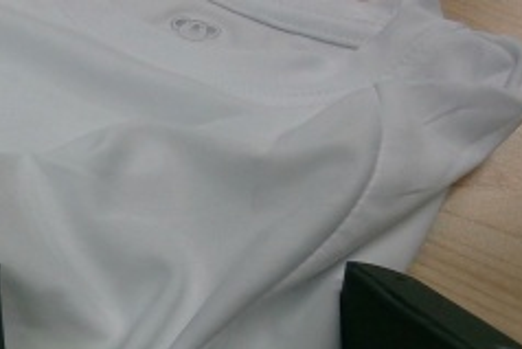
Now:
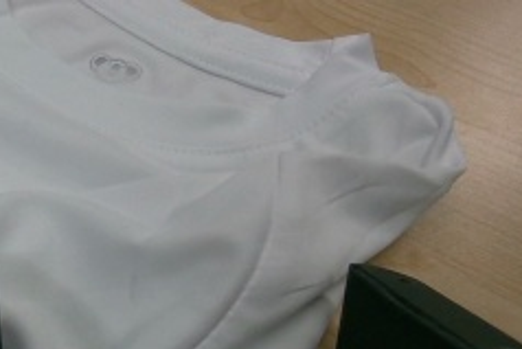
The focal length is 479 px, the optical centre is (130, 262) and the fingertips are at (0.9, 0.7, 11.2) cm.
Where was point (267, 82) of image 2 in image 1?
[340, 36]
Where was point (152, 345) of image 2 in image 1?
[284, 241]
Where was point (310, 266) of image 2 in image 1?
[419, 173]
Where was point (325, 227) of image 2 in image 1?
[426, 142]
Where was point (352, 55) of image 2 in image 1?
[421, 7]
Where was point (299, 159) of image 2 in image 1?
[395, 85]
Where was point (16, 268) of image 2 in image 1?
[139, 188]
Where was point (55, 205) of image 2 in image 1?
[169, 132]
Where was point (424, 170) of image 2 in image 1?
[511, 92]
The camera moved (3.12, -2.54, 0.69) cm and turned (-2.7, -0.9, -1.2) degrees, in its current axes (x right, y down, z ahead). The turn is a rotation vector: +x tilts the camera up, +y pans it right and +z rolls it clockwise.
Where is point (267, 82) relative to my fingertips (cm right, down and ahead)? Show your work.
Same point in image 1: (340, 36)
Lens distortion: small
Corrected for the turn = (340, 36) rotated by (2.7, 0.9, 1.2) degrees = (359, 11)
Parallax in x = 359 - 267 = 92 px
Pixels from centre = 359 - 130 = 229 px
Depth = (focal length * move right - pixels from centre * move ahead) / parallax = (479 * 3.12 - 229 * 0.69) / 92 = (1494.48 - 158.01) / 92 = 1336.47 / 92 = 14.5 cm
Right of the camera = (x - centre x) * depth / focal length = (267 - 130) * 14.5 / 479 = 4.1 cm
Down from the camera = (y - centre y) * depth / focal length = (82 - 262) * 14.5 / 479 = -5.4 cm
From the fingertips = (right, down, depth) - fingertips = (4.1, -5.4, 14.5) - (0.9, 0.7, 11.2) = (3.2, -6.1, 3.3) cm
Between the fingers? no
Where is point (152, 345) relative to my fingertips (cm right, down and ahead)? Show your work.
Same point in image 1: (284, 241)
Lens distortion: small
Corrected for the turn = (284, 241) rotated by (2.7, 0.9, 1.2) degrees = (293, 221)
Parallax in x = 293 - 152 = 141 px
Pixels from centre = 293 - 130 = 163 px
Depth = (focal length * move right - pixels from centre * move ahead) / parallax = (479 * 3.12 - 163 * 0.69) / 141 = (1494.48 - 112.47) / 141 = 1382.01 / 141 = 9.8 cm
Right of the camera = (x - centre x) * depth / focal length = (152 - 130) * 9.8 / 479 = 0.5 cm
Down from the camera = (y - centre y) * depth / focal length = (345 - 262) * 9.8 / 479 = 1.7 cm
From the fingertips = (right, down, depth) - fingertips = (0.5, 1.7, 9.8) - (0.9, 0.7, 11.2) = (-0.4, 1.0, -1.4) cm
Between the fingers? yes
